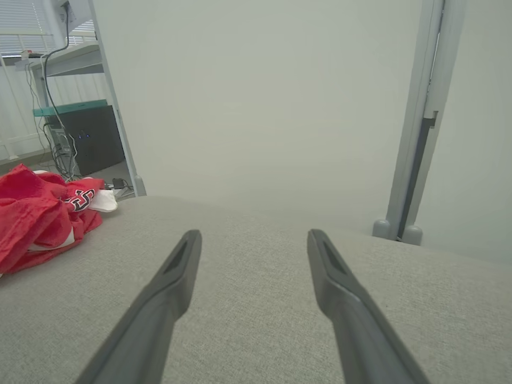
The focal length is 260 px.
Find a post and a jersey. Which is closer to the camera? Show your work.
Post: pixel (415, 134), depth ≈ 56.7 cm
Jersey: pixel (14, 223), depth ≈ 32.8 cm
Compare the depths: 32.8 < 56.7
Answer: jersey
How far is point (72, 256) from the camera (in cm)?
38.4
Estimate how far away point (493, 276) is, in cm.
29.7
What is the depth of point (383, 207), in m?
0.664
